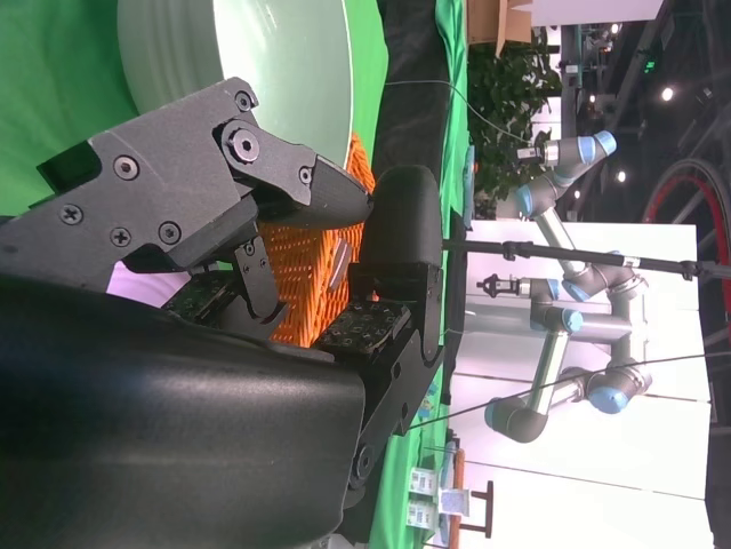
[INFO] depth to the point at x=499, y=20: 212 centimeters
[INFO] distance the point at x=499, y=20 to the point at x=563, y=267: 126 centimeters
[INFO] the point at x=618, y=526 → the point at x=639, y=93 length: 515 centimeters
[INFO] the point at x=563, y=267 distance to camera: 171 centimeters
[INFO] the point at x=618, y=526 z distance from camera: 169 centimeters
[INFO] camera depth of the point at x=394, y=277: 13 centimeters
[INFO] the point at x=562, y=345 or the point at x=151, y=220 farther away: the point at x=562, y=345
